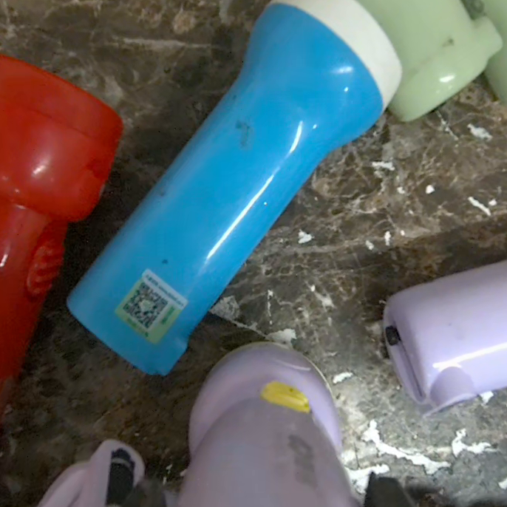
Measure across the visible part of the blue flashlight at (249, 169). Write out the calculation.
True size ≈ 11.3 cm
Opposite edges: (122, 355), (361, 6)
Size in the image = √((361 - 122)² + (355 - 6)²) = 423 px
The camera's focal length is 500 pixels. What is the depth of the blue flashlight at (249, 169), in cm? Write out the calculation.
Depth = focal length · true size / size in the image = 500 · 11.3 / 423 = 13.4 cm
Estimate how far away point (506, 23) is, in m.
0.167
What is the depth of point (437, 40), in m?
0.155
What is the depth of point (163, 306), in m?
0.142
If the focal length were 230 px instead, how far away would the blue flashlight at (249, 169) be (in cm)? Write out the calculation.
Depth = focal length · true size / size in the image = 230 · 11.3 / 423 = 6.1 cm
